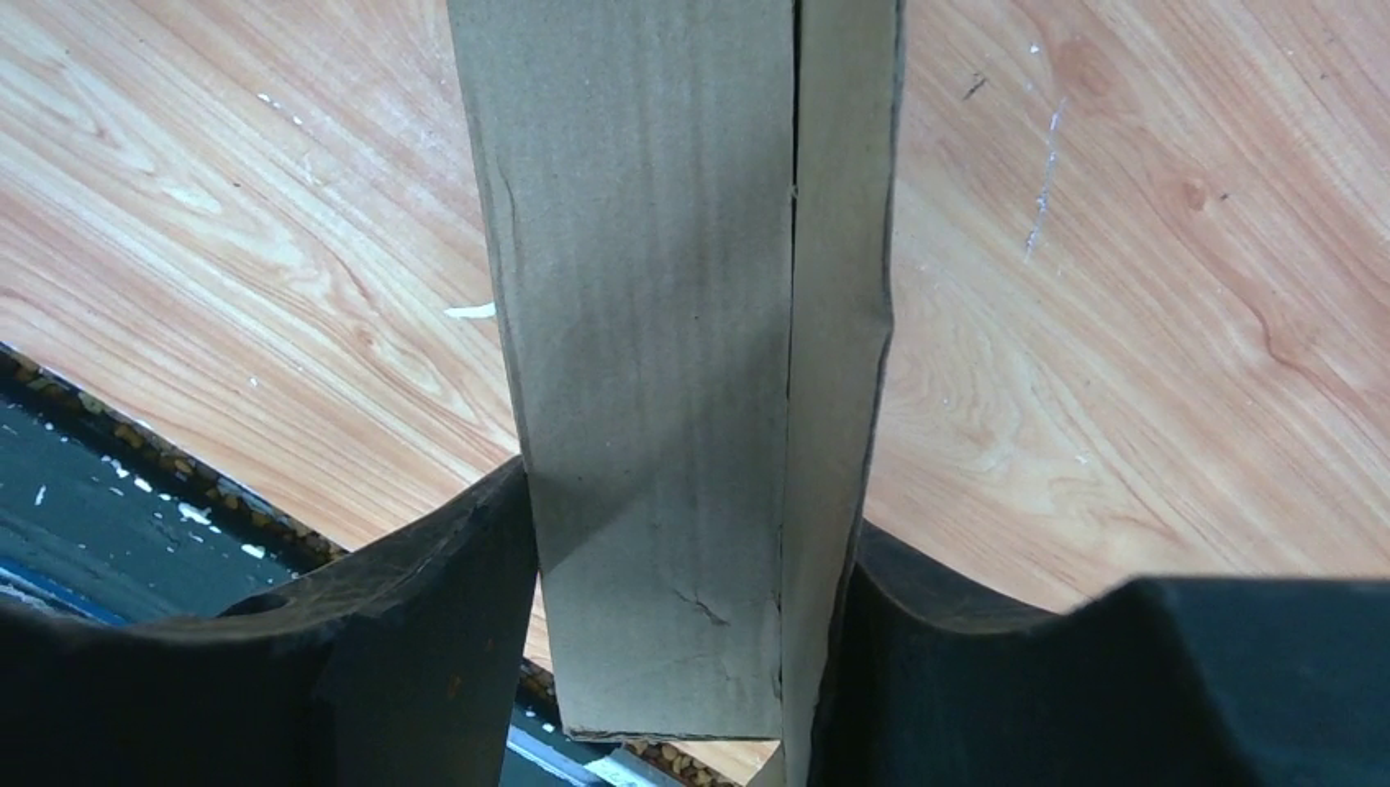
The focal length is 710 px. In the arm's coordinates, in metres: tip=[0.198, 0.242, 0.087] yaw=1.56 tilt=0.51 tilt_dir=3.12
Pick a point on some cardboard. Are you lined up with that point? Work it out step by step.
Cardboard: pixel (697, 345)
Going straight down, the gripper lands at: (660, 474)
Offset right in the picture ≈ 0.008 m
Offset up in the picture ≈ 0.036 m
Picture right, in the arm's axes = (cos(yaw), sin(yaw)) = (cos(1.56), sin(1.56)) = (0.011, 1.000)
Picture up, in the arm's axes = (-sin(yaw), cos(yaw)) = (-1.000, 0.011)
Move = offset right · picture right + offset up · picture up = 0.008 · (0.011, 1.000) + 0.036 · (-1.000, 0.011) = (-0.036, 0.008) m
Target = tip + move = (0.198, 0.242) + (-0.036, 0.008) = (0.162, 0.250) m
Distance to move = √((-0.036)² + 0.008²) = 0.037 m
Lined up (within 0.02 m)? 0.037 ≥ 0.02, so no
